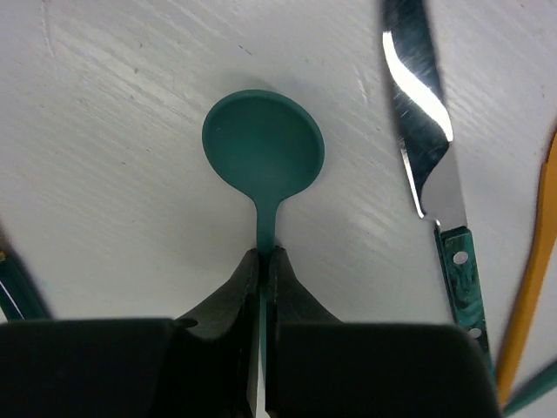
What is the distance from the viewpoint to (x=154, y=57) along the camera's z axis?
11.1 centimetres

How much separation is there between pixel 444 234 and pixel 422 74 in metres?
0.063

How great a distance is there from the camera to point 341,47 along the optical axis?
10.7cm

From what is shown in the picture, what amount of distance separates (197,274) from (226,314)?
0.077 metres

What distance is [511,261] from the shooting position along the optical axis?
14.4 cm

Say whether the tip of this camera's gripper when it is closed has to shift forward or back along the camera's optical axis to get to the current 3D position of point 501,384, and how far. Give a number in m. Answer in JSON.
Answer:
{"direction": "forward", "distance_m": 0.027}

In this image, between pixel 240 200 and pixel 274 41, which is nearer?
pixel 274 41

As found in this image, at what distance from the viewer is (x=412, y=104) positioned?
0.115 metres

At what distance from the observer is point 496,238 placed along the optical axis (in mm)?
139

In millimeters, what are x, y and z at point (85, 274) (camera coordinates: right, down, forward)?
(-89, 29, 156)

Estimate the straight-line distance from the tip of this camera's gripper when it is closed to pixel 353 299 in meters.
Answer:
0.044

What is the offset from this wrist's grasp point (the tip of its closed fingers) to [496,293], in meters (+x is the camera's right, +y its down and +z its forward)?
(0.102, 0.018, 0.004)

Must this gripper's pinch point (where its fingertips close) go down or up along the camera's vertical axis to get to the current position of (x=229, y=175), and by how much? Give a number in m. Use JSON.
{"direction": "up", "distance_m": 0.032}

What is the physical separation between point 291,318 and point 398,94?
8.1 cm

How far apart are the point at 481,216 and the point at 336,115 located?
71 millimetres

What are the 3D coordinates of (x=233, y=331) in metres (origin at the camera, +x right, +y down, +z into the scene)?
(-0.009, 0.024, 0.068)

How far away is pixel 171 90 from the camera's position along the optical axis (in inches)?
4.55

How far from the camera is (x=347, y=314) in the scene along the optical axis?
0.528 ft

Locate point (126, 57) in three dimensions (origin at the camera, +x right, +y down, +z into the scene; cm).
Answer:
(-5.0, -5.0, 11.1)

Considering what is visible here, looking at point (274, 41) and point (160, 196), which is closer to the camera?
point (274, 41)

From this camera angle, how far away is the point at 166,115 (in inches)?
4.71

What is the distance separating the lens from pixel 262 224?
0.431ft

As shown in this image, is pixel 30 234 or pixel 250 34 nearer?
pixel 250 34

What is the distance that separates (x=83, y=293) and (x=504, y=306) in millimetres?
195

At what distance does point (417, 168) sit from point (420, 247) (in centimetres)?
3.6
